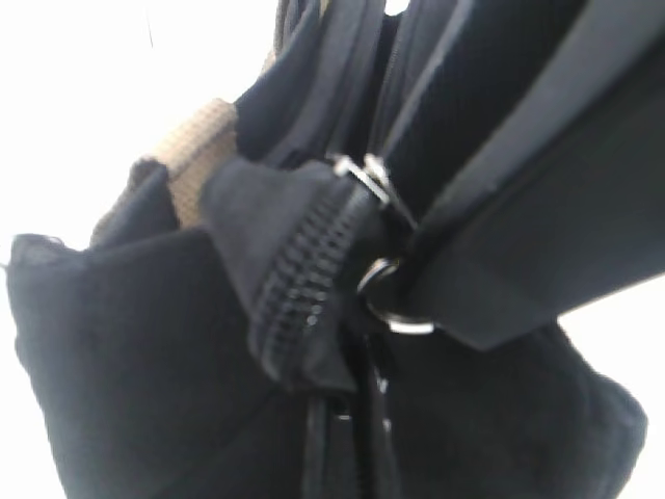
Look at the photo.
closest to cam between the point at (197, 122) and the point at (370, 371)? Tell me briefly.
Answer: Going with the point at (370, 371).
Looking at this photo, what's the depth of the point at (378, 470)? Answer in a sentence.
Answer: The point at (378, 470) sits about 6.7 centimeters away.
Of the point at (51, 269) and the point at (233, 141), which has the smaller depth? Tell me briefly.
Answer: the point at (51, 269)
Can you tell how far the point at (87, 263) is from the camera? Answer in a sentence.
Answer: That's 9.2 centimeters.
Let me know the depth of the point at (221, 132). Tell me briefly.
Answer: Roughly 12.3 centimeters.
Tell me how far it is between the point at (233, 141) and the point at (51, 269). Answer in a sentence.
Answer: They're about 5.4 centimeters apart.
The point at (87, 263) is how far from the point at (378, 470)? Tell me briefly.
Answer: Estimated: 6.2 centimeters.
